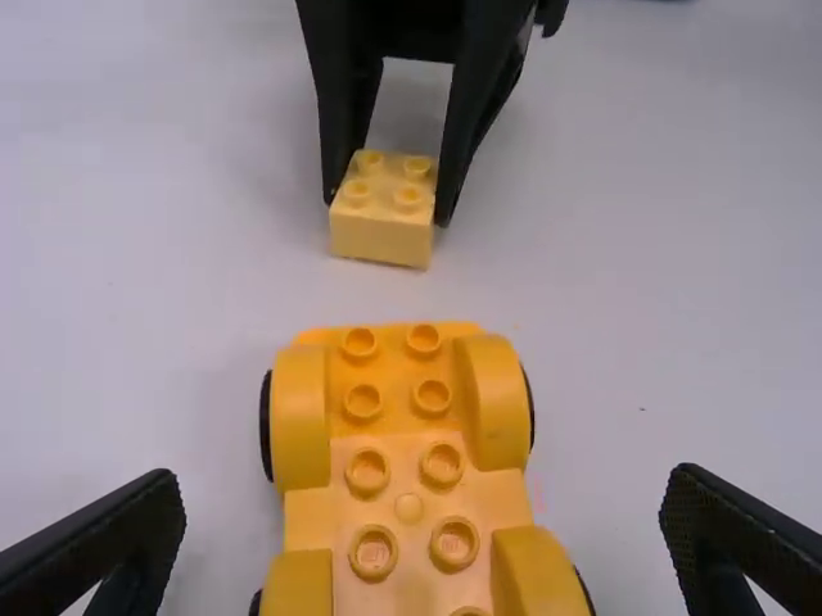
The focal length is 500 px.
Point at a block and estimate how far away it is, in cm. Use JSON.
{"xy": [380, 212], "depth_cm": 15.8}
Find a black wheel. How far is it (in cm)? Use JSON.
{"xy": [266, 442], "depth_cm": 11.2}
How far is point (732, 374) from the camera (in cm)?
15.8
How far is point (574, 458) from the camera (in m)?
0.136
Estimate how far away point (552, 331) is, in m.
0.162
